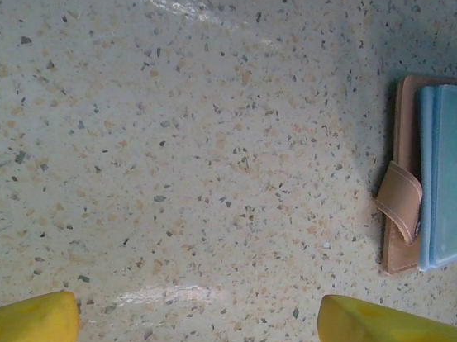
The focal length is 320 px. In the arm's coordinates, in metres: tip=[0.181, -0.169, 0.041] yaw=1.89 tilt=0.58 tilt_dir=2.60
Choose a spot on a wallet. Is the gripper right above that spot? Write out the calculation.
Wallet: pixel (399, 198)
Where the gripper would land: (159, 275)
Offset right in the image ≈ 0.118 m
Offset up in the image ≈ 0.025 m
Image right, in the arm's axes = (cos(yaw), sin(yaw)) = (cos(1.89), sin(1.89)) = (-0.314, 0.949)
Image up, in the arm's axes = (-sin(yaw), cos(yaw)) = (-0.949, -0.314)
Move = offset right * image right + offset up * image up = 0.118 * (-0.314, 0.949) + 0.025 * (-0.949, -0.314) = (-0.061, 0.104) m
New position = tip + move = (0.181, -0.169) + (-0.061, 0.104) = (0.120, -0.065) m
Distance to move = sqrt((-0.061)^2 + 0.104^2) = 0.121 m
Lined up (within 0.02 m)? 0.121 >= 0.02, so no
